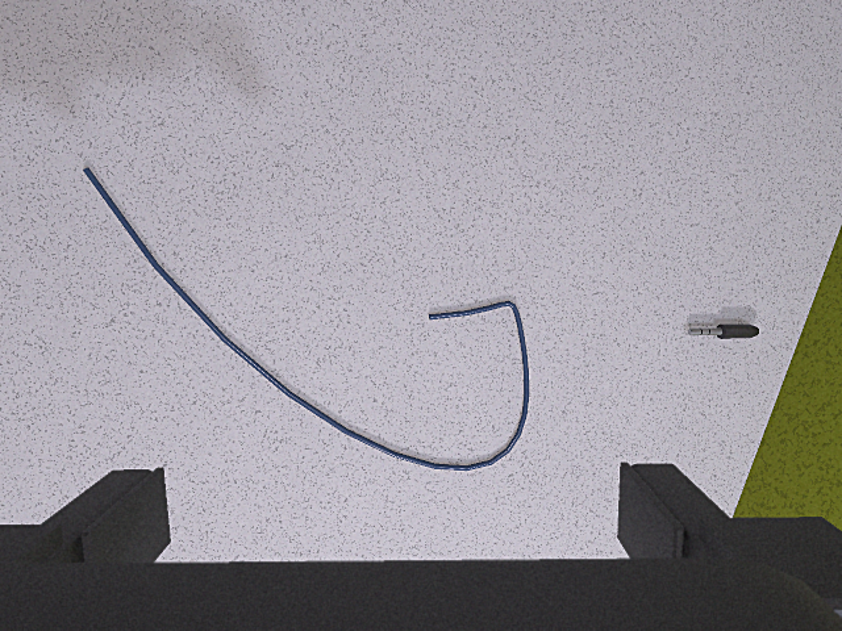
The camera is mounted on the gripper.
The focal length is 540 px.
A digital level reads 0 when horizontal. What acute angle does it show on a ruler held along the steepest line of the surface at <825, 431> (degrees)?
90
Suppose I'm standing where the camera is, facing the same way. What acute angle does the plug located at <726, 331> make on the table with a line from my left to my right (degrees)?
0
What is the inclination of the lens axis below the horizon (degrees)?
80
